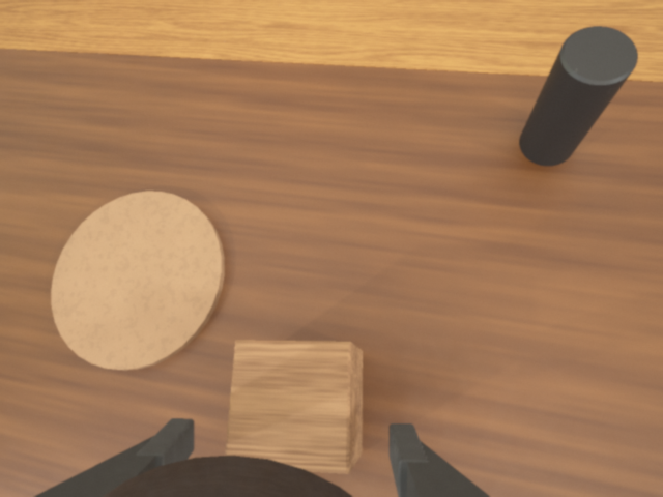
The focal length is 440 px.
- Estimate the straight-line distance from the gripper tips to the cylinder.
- roughly 15.1 cm
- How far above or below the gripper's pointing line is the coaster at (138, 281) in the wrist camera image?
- up by 4.7 cm
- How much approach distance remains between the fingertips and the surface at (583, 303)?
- roughly 3.5 cm
